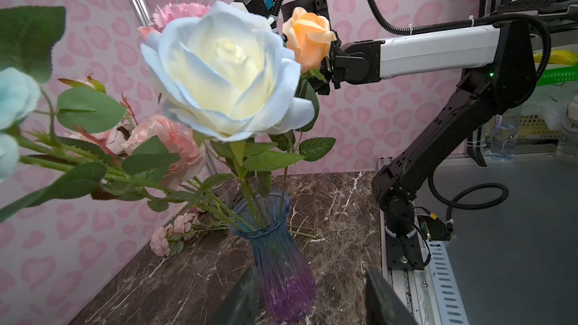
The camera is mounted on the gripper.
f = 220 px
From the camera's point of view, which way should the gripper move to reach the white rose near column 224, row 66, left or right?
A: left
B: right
A
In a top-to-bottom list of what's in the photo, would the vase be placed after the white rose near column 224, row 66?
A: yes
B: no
A
